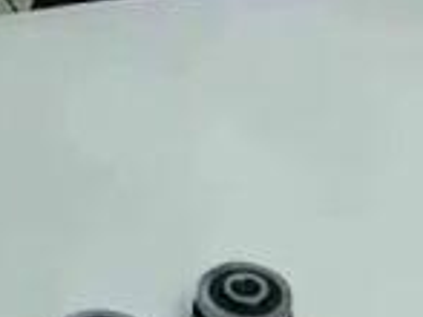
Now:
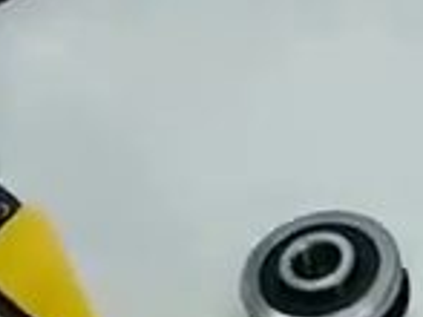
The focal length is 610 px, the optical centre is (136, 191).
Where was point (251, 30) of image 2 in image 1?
[208, 124]
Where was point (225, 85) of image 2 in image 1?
[183, 158]
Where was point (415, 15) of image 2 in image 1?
[327, 157]
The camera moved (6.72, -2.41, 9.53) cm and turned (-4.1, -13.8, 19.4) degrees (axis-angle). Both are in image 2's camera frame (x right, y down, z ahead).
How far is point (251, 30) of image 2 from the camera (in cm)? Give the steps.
Match in image 1: (208, 124)
Lens distortion: too large to triangulate
Depth by eye ≈ 31.5 cm
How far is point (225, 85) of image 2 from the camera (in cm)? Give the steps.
Match in image 1: (183, 158)
Lens distortion: small
Corrected for the turn = (183, 158) rotated by (4.1, 13.8, -19.4) degrees = (312, 72)
Disparity in x = 312 - 225 = 87 px
Pixels from centre = 312 - 136 = 176 px
Depth = (focal length × move right - pixels from centre × move ahead) / disparity = (610 × 6.72 - 176 × 9.53) / 87 = (4099.2 - 1677.28) / 87 = 2421.92 / 87 = 27.8 cm
